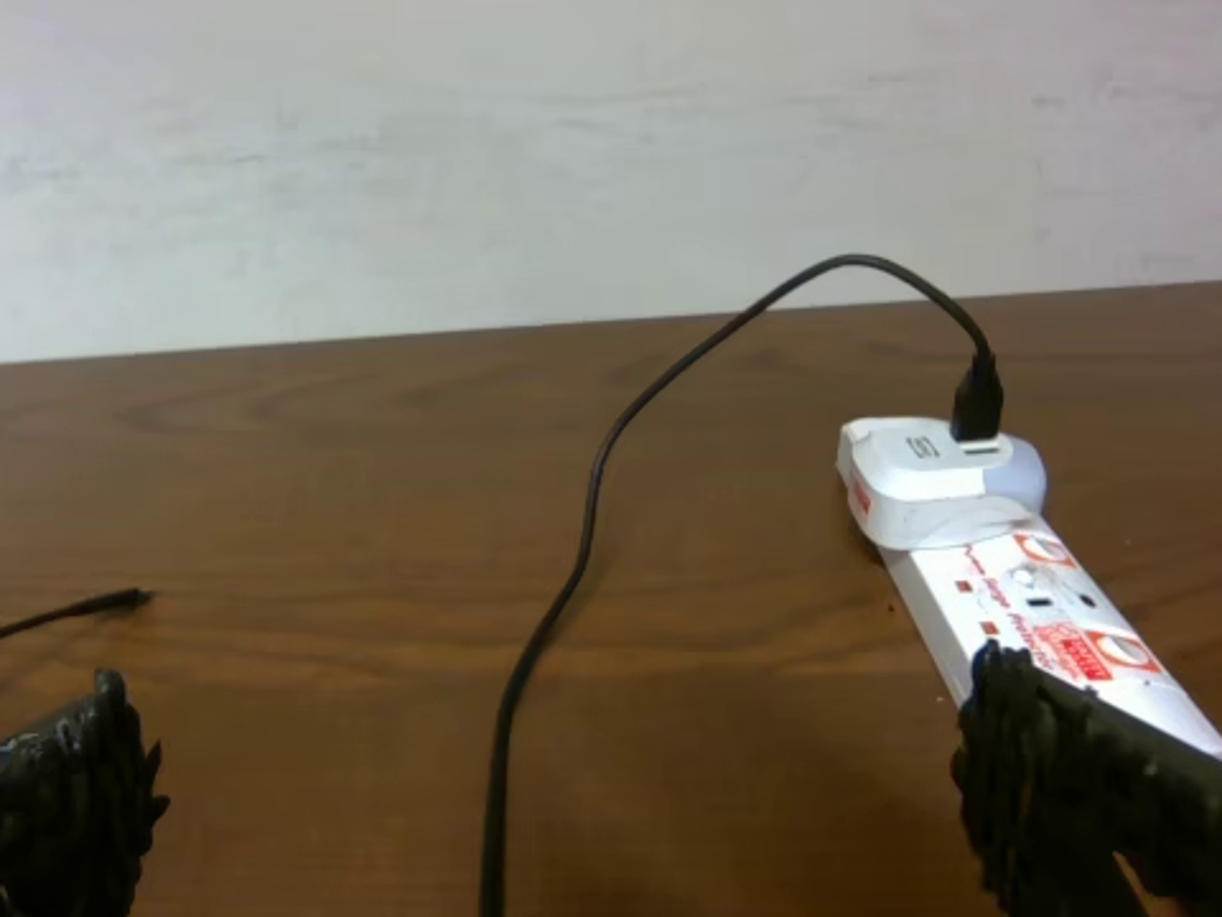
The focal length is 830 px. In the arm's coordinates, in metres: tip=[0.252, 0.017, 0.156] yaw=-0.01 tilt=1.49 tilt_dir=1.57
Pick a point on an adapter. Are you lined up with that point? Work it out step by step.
Adapter: at (938, 472)
Going straight down, the gripper lands: below the picture
Offset right in the picture ≈ 0.145 m
Offset up in the picture ≈ 0.208 m
Picture right, in the arm's axes = (cos(yaw), sin(yaw)) = (cos(-0.01), sin(-0.01)) = (1.000, -0.010)
Picture up, in the arm's axes = (-sin(yaw), cos(yaw)) = (0.010, 1.000)
Move = offset right · picture right + offset up · picture up = 0.145 · (1.000, -0.010) + 0.208 · (0.010, 1.000) = (0.147, 0.207) m
Goal = tip + move = (0.252, 0.017) + (0.147, 0.207) = (0.399, 0.224) m
Length of the move = √(0.147² + 0.207²) = 0.254 m
Lined up (within 0.02 m)? 0.254 ≥ 0.02, so no
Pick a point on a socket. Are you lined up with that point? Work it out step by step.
Socket: at (1027, 599)
Going straight down, the gripper lands: below the picture
Offset right in the picture ≈ 0.165 m
Offset up in the picture ≈ 0.169 m
Picture right, in the arm's axes = (cos(yaw), sin(yaw)) = (cos(-0.01), sin(-0.01)) = (1.000, -0.010)
Picture up, in the arm's axes = (-sin(yaw), cos(yaw)) = (0.010, 1.000)
Move = offset right · picture right + offset up · picture up = 0.165 · (1.000, -0.010) + 0.169 · (0.010, 1.000) = (0.167, 0.167) m
Goal = tip + move = (0.252, 0.017) + (0.167, 0.167) = (0.419, 0.184) m
Length of the move = √(0.167² + 0.167²) = 0.236 m
Lined up (within 0.02 m)? 0.236 ≥ 0.02, so no
